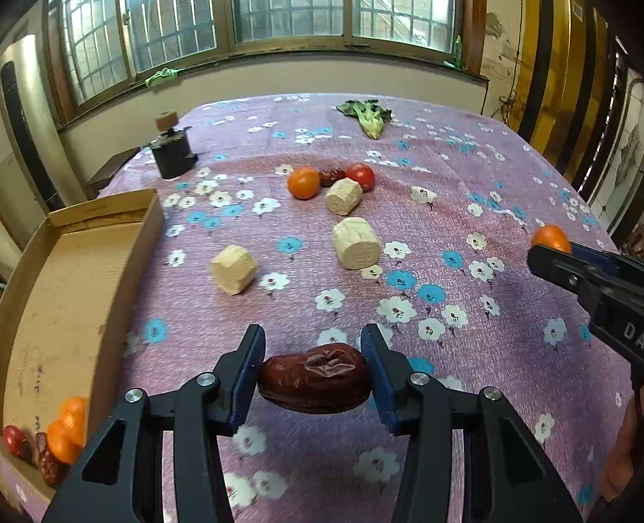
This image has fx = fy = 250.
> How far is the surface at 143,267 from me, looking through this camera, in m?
0.18
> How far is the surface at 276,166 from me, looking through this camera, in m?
0.29
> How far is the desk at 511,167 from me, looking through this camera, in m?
0.34
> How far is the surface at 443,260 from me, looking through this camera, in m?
0.20
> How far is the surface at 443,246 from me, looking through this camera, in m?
0.21
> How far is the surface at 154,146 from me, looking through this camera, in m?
0.27
